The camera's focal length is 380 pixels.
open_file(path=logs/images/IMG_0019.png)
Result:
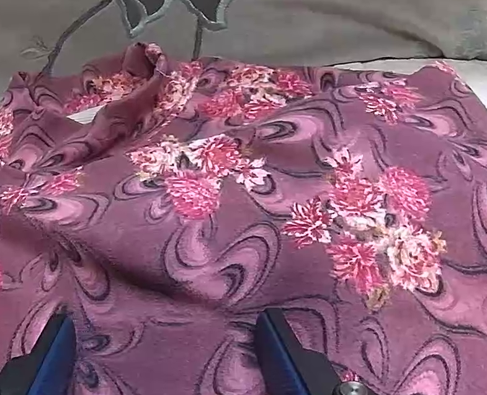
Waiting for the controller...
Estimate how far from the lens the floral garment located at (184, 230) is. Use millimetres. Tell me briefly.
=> The camera is 133 mm from the floral garment located at (184, 230).
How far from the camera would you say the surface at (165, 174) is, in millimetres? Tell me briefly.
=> Depth: 155 mm.
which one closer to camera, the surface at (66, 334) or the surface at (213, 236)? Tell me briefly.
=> The surface at (66, 334) is nearer.
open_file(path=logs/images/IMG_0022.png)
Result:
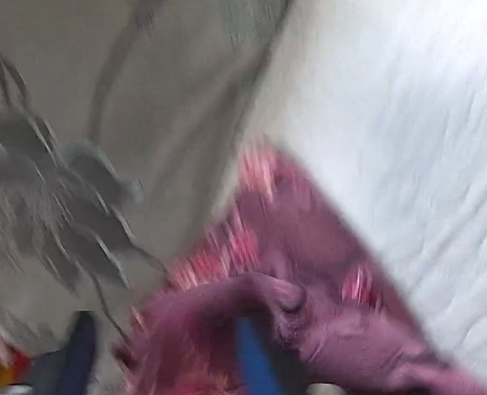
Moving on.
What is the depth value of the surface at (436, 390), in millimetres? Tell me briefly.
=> The surface at (436, 390) sits about 101 mm away.
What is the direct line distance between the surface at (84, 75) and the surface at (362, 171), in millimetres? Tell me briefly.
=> Roughly 178 mm in a straight line.
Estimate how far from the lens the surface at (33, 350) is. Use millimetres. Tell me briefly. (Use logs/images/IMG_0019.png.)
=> I'd estimate 84 mm.
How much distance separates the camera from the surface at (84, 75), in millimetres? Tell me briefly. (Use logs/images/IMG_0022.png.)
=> Roughly 222 mm from the viewpoint.
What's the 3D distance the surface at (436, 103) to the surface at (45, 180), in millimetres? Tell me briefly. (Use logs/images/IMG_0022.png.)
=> Best guess: 273 mm.
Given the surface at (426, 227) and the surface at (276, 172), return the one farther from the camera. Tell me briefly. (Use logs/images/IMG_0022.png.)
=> The more distant is the surface at (276, 172).
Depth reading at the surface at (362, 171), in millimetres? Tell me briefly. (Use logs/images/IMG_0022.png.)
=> Its depth is about 157 mm.
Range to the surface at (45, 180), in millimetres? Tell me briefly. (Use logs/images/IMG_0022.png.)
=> Roughly 274 mm from the viewpoint.
